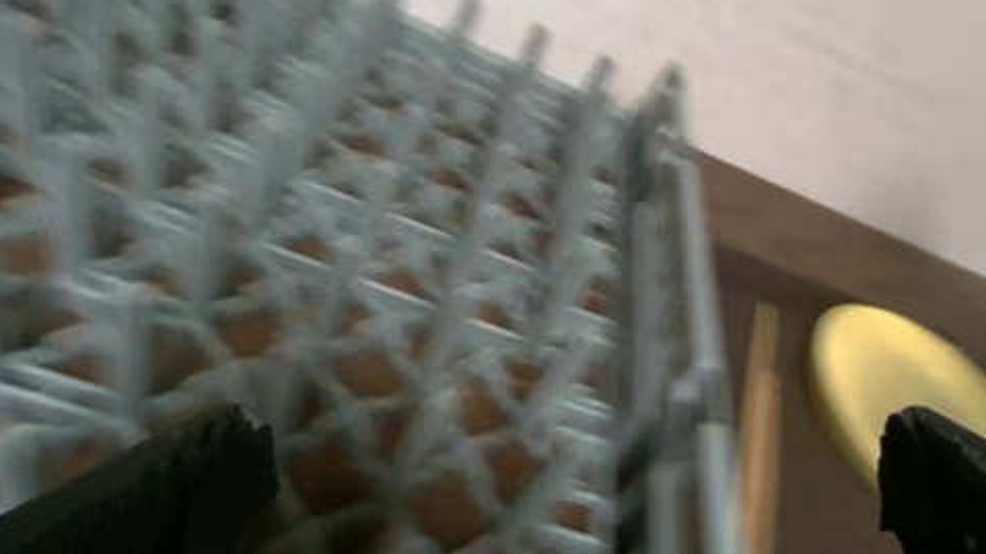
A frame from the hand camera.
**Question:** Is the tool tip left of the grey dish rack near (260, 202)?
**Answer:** no

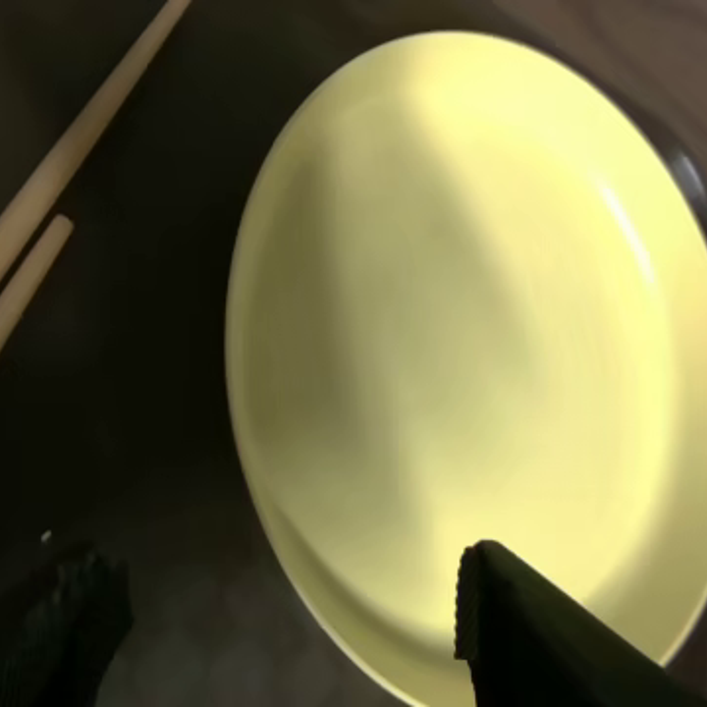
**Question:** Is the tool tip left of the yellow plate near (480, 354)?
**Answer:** yes

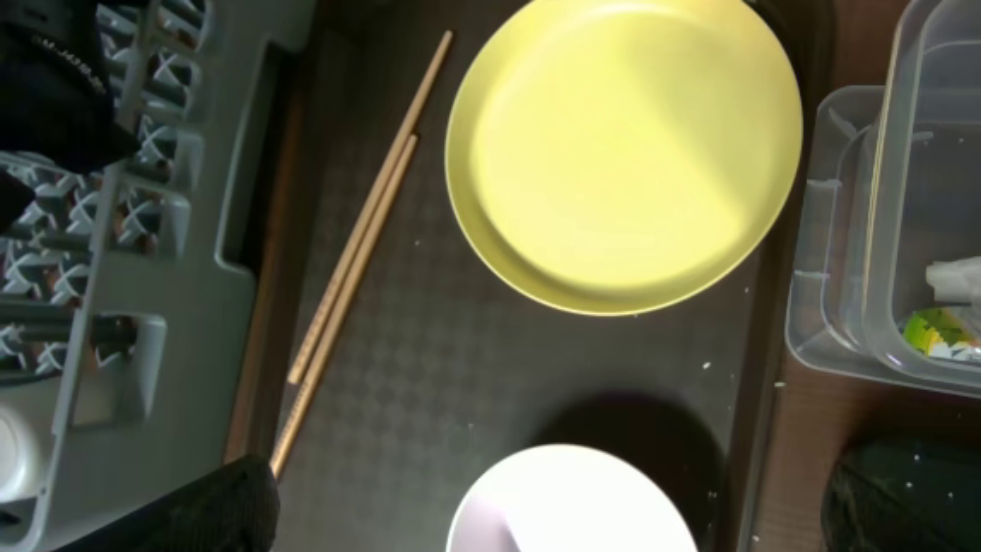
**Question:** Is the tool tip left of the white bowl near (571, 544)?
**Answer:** yes

